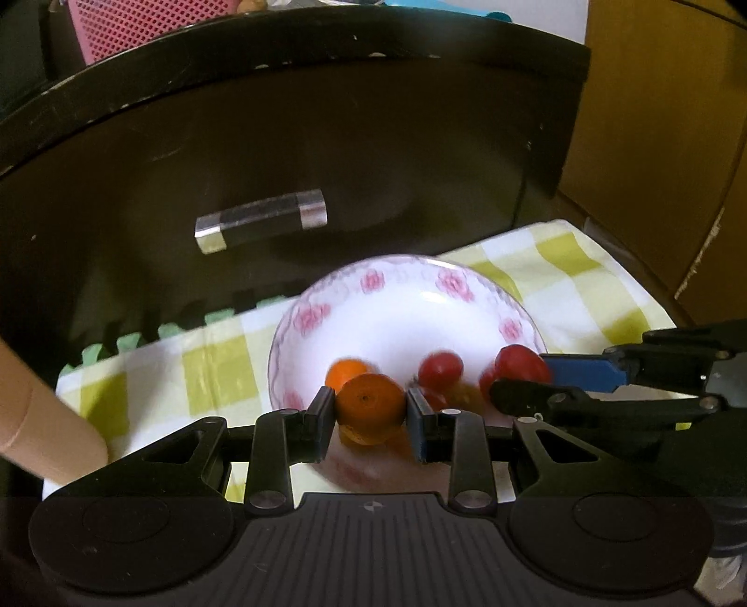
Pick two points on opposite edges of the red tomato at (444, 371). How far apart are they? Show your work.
Physical size ≈ 2.7 cm
Endpoints: (421, 363), (460, 377)
Apparent size = √((460 − 421)² + (377 − 363)²) = 41 px
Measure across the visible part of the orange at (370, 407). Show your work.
Physical size ≈ 3.1 cm
Endpoints: (370, 373), (370, 444)
Apparent size = 444 − 373 = 71 px
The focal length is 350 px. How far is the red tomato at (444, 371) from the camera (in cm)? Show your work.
Distance = focal length × physical size / apparent size = 350 × 2.7 / 41 = 23.0 cm
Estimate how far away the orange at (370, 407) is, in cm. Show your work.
Distance = focal length × physical size / apparent size = 350 × 3.1 / 71 = 15.3 cm
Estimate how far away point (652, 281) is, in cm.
59.2
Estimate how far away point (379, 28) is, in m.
0.157
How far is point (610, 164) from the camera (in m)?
0.617
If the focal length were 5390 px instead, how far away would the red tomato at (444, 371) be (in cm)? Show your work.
Distance = focal length × physical size / apparent size = 5390 × 2.7 / 41 = 355.0 cm
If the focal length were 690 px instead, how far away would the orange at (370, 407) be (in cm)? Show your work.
Distance = focal length × physical size / apparent size = 690 × 3.1 / 71 = 30.1 cm
